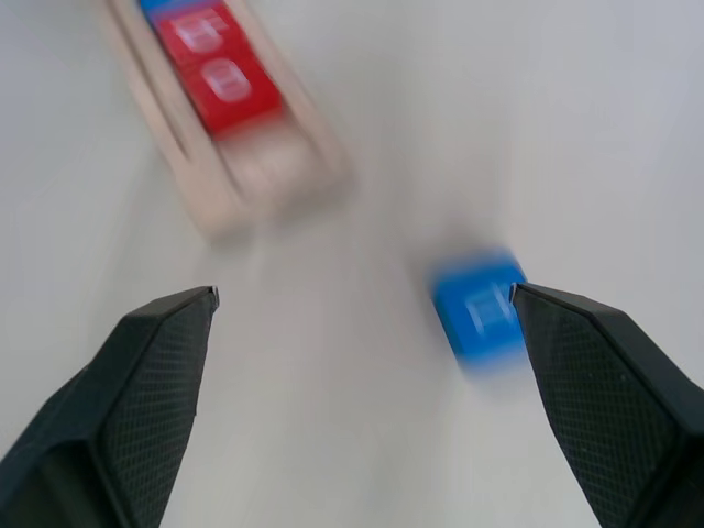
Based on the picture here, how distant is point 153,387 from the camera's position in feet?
0.223

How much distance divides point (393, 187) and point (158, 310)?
4.25 inches

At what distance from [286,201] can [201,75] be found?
60 mm

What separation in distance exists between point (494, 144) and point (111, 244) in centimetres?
15.2

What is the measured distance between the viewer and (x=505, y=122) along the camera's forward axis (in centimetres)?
17.9

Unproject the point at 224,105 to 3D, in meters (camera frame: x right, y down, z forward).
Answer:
(-0.046, -0.060, 0.163)

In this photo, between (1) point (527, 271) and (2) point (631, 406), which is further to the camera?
(1) point (527, 271)

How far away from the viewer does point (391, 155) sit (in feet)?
0.557

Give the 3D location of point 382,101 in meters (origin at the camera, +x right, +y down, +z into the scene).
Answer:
(0.015, -0.066, 0.178)

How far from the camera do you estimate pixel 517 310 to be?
0.104 meters

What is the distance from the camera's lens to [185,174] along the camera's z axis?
154mm

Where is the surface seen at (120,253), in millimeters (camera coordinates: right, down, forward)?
(-81, -4, 156)

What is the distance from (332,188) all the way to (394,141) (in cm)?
3.2

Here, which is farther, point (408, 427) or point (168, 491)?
point (408, 427)

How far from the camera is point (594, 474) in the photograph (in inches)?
2.77

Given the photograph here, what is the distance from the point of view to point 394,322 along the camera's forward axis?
150 mm

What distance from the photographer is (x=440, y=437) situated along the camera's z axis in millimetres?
133

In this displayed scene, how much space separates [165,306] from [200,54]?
5.05 inches

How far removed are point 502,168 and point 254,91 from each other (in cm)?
10.1

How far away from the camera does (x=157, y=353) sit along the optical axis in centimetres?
7.0

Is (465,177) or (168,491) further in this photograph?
(465,177)
